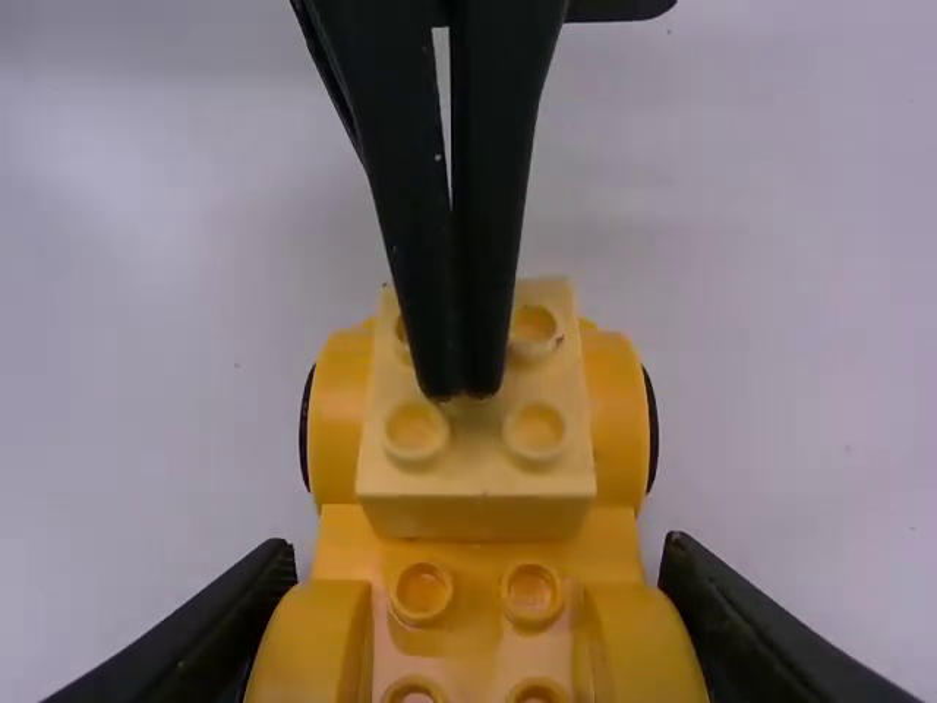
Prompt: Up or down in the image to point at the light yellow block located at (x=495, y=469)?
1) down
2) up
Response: 2

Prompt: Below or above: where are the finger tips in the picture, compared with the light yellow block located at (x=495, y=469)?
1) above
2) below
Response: 2

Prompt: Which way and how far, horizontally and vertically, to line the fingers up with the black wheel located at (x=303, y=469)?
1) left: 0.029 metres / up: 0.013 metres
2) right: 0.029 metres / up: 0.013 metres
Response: 1

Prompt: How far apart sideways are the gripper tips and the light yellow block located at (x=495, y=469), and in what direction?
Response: Right: 0.003 metres

